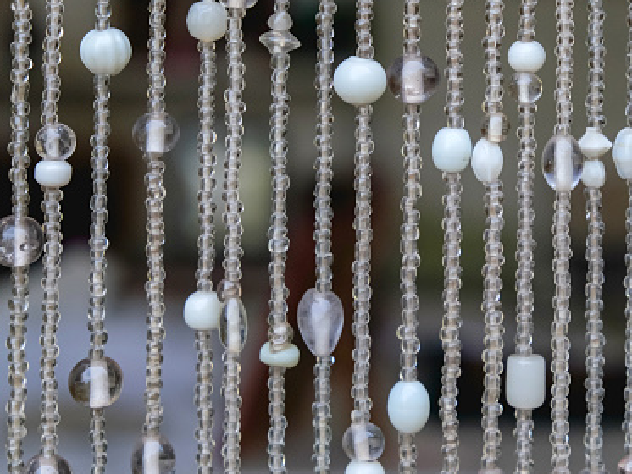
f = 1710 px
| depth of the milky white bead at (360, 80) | 36.7 cm. |
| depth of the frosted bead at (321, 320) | 37.3 cm. |
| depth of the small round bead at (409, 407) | 37.3 cm. |
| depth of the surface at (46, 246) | 37.4 cm. |
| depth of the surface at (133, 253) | 43.3 cm. |
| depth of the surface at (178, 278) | 42.9 cm. |
